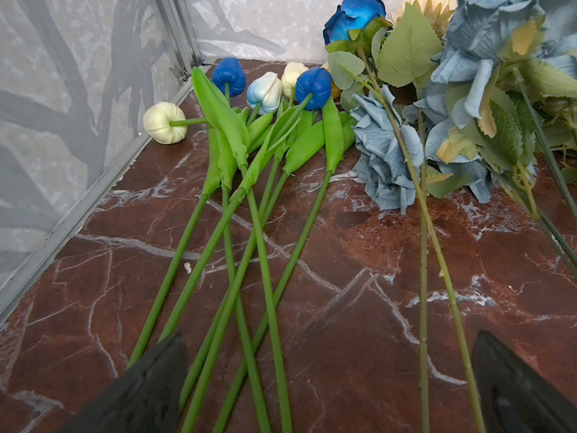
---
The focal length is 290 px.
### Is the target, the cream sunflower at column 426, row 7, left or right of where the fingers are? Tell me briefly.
Right, that's it.

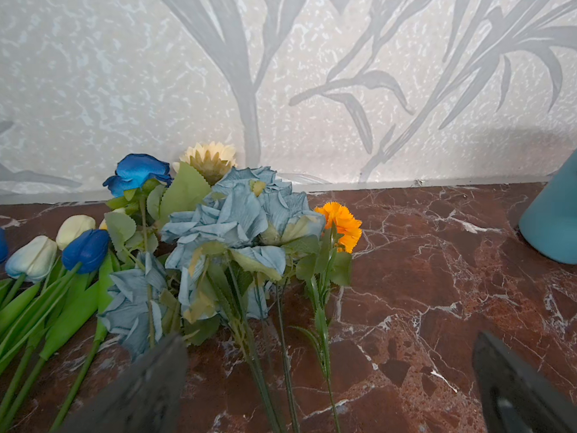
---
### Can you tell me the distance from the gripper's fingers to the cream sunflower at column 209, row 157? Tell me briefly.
0.354 m in a straight line.

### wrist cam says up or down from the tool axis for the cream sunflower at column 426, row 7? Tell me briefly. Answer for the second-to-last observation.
Go up.

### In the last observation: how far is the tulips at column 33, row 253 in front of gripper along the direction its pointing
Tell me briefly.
About 0.178 m, forward only.

